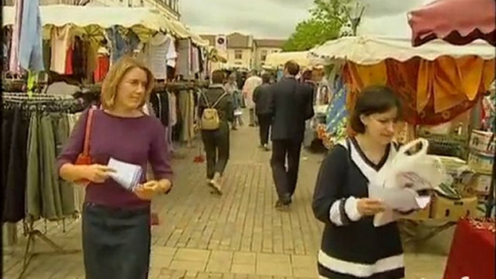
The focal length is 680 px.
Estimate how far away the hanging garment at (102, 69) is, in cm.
845.3
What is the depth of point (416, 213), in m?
5.87
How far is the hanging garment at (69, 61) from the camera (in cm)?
832.0
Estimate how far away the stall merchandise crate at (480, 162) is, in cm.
715.0
